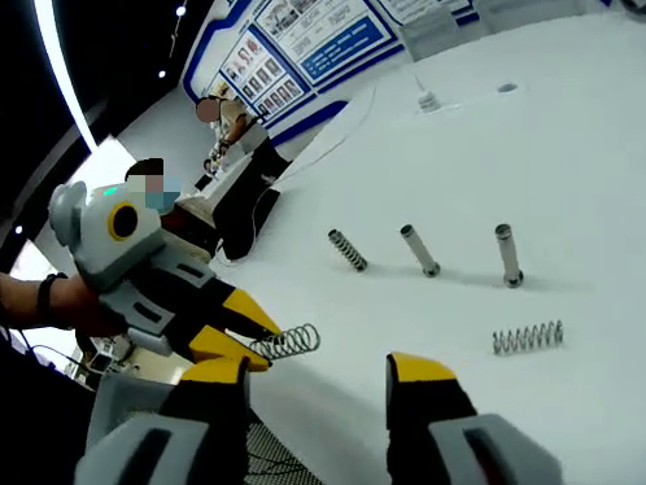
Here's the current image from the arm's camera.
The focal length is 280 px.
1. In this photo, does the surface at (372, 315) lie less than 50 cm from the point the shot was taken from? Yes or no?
Yes
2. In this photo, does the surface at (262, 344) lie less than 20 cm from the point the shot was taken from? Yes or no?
Yes
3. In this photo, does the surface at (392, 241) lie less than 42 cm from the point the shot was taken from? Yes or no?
Yes
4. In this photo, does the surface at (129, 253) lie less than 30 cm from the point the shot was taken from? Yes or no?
Yes
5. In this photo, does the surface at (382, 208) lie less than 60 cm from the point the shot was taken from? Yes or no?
Yes
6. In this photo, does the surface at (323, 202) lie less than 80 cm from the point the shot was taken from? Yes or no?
Yes
